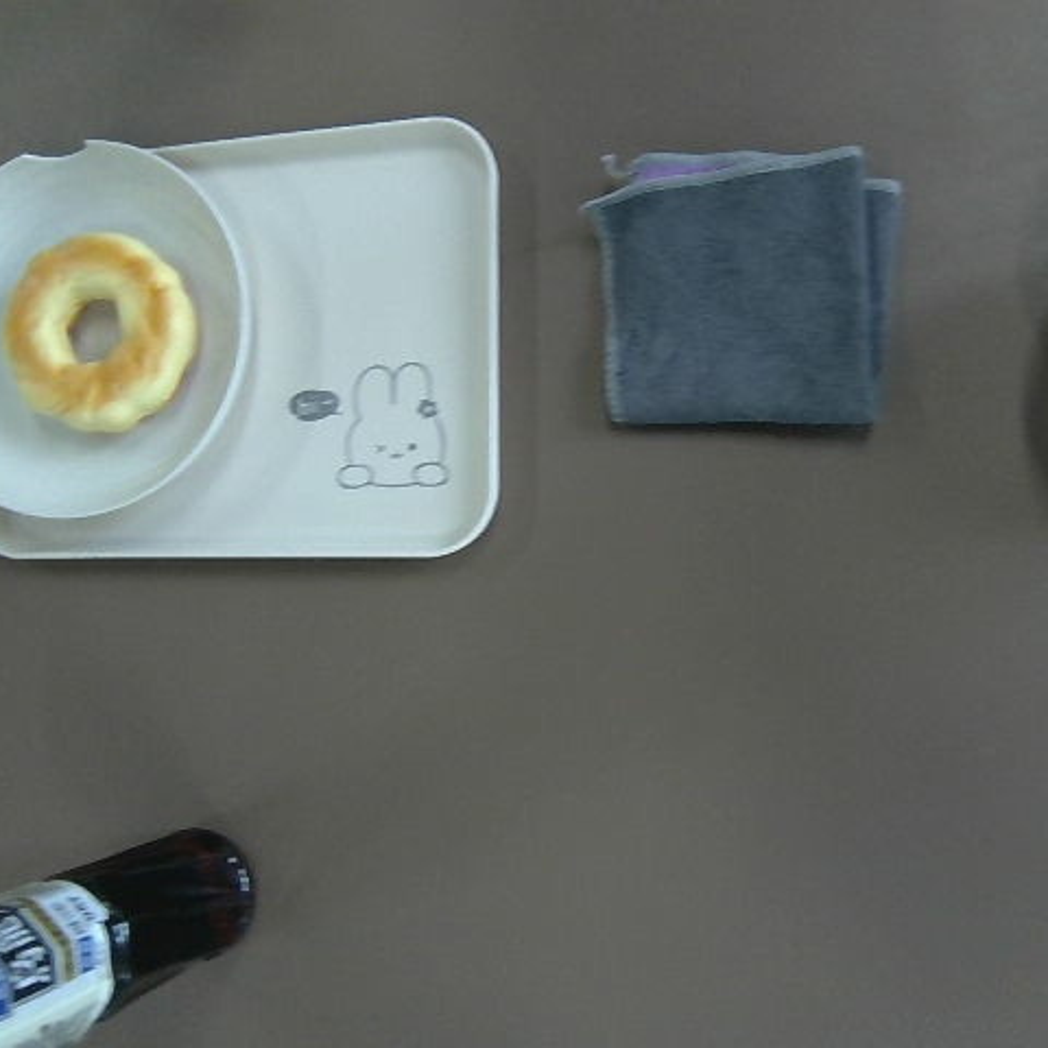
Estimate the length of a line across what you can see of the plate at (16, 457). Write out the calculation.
True span ≈ 19.6 cm
Edges: (81, 151), (81, 516)
Span in the image = 516 - 151 = 365 px
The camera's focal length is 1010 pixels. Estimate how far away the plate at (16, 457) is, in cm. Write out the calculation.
Depth = focal length · true span / span in the image = 1010 · 19.6 / 365 = 54.2 cm
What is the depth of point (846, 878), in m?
0.445
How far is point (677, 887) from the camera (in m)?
0.462
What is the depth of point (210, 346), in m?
0.532
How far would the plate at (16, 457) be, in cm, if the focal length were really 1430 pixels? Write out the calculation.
Depth = focal length · true span / span in the image = 1430 · 19.6 / 365 = 76.8 cm
